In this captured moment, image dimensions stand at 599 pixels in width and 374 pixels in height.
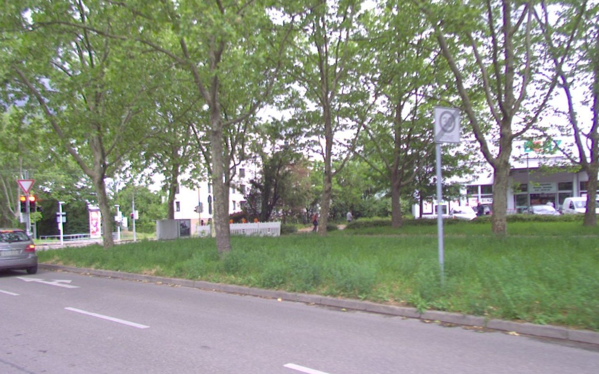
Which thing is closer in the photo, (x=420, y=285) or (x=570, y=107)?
(x=420, y=285)

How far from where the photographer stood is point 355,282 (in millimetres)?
8478

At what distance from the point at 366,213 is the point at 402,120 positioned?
23.9 meters

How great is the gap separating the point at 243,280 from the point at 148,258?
244 inches

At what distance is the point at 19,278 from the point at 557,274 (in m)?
15.3

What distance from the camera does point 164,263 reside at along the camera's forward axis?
13.8 metres

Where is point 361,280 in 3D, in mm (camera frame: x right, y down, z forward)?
(1062, 1569, 8150)

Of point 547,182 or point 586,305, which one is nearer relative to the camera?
point 586,305

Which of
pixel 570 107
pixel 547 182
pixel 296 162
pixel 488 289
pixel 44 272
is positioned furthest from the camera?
pixel 547 182

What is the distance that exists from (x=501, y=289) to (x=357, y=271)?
7.46ft

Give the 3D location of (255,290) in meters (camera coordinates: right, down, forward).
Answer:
(-0.90, 2.07, 9.68)

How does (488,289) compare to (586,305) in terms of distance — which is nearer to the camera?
(586,305)

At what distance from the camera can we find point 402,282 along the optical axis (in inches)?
339

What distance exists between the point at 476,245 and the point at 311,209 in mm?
31807

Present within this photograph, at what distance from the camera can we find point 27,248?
16.0 metres

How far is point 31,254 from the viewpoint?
1607cm

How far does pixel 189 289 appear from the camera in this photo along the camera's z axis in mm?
11042

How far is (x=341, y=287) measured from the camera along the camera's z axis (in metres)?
8.51

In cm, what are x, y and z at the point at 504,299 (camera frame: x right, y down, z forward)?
(296, 157, 677)

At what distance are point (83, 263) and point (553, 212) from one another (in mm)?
27557

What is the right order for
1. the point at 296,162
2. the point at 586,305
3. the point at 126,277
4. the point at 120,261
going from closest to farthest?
the point at 586,305 → the point at 126,277 → the point at 120,261 → the point at 296,162

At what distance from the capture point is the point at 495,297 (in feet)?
23.4

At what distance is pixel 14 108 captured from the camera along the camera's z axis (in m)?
21.7
